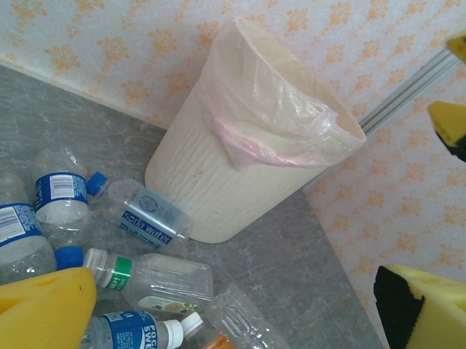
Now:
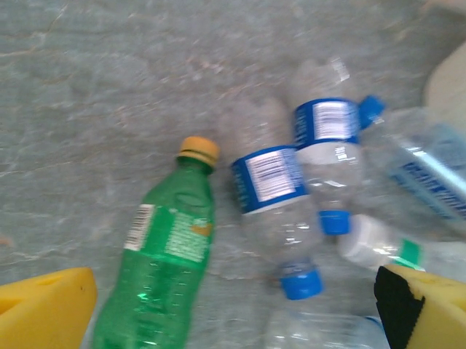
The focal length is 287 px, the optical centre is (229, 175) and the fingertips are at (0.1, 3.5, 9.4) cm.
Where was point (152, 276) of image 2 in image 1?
out of view
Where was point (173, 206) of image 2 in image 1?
out of view
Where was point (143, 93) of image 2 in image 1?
out of view
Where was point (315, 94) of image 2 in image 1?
[51, 171]
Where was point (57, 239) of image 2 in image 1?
out of view
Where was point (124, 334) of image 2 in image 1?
out of view
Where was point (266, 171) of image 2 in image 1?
[2, 220]
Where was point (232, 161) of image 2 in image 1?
out of view
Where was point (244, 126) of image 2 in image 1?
out of view
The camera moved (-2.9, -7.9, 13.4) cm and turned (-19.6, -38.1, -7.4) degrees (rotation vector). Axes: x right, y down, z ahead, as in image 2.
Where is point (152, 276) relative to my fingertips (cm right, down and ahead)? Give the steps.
Match in image 1: out of view, so can't triangulate
Depth by eye ≈ 17.7 cm
Right of the camera = (x − centre x) × depth / focal length = (152 − 229) × 17.7 / 287 = -4.7 cm
Down from the camera = (y − centre y) × depth / focal length = (276 − 175) × 17.7 / 287 = 6.2 cm
Offset = (right, down, depth) − fingertips = (-4.7, 6.2, 17.7) − (0.1, 3.5, 9.4) = (-4.8, 2.7, 8.3) cm
Is that point where the fingertips would close? no
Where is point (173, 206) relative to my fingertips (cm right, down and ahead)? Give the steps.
Match in image 1: out of view, so can't triangulate
Depth by eye ≈ 18.8 cm
Right of the camera = (x − centre x) × depth / focal length = (173 − 229) × 18.8 / 287 = -3.7 cm
Down from the camera = (y − centre y) × depth / focal length = (206 − 175) × 18.8 / 287 = 2.0 cm
Offset = (right, down, depth) − fingertips = (-3.7, 2.0, 18.8) − (0.1, 3.5, 9.4) = (-3.8, -1.5, 9.4) cm
Is that point where the fingertips would close? no
